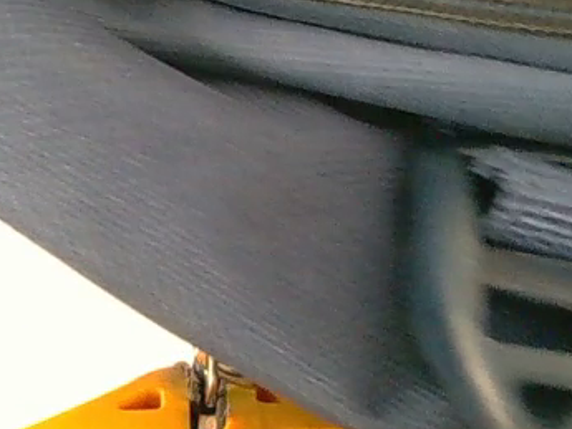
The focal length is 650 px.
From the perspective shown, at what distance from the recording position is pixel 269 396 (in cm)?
8.2

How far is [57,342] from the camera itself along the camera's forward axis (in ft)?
0.865

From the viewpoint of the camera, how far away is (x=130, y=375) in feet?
0.793

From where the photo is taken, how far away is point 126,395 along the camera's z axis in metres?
0.081
